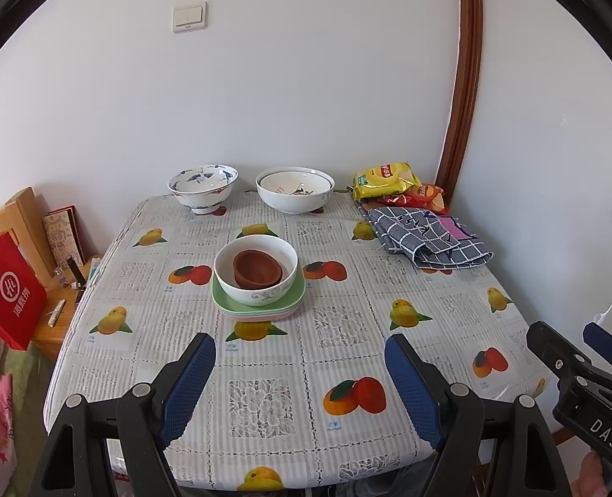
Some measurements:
(1) Ranking the point at (394, 441) and the small brown bowl at (257, 267) by distance from the camera, which comes out farther?
Solution: the small brown bowl at (257, 267)
(2) Estimate depth: the point at (382, 446). (Unit: cm)
Solution: 23.4 cm
(3) distance from camera to the point at (346, 239), in cm?
Solution: 56.6 cm
(4) How far is the point at (276, 104) located from the small brown bowl at (257, 267), in cm?
Solution: 48.7 cm
(5) For this image, is the camera closer to the point at (466, 378) or not, when compared with the point at (309, 62)? Write 1 for yes and 0 for no.
Solution: 1
(6) What's the z-distance of the point at (111, 224) from the camera, in cm?
Solution: 71.2 cm
(7) Judge whether the point at (276, 104) lies more than 150 cm away from the camera. Write 1 for yes and 0 for no.
Solution: 0
(8) Between the point at (346, 239) and the point at (382, 446), how far is it, in cm?
Solution: 41.7 cm
